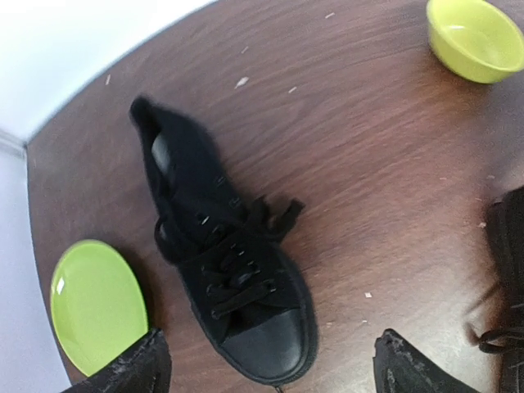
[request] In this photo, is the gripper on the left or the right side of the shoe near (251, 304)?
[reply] right
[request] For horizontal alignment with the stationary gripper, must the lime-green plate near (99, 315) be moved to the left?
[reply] no
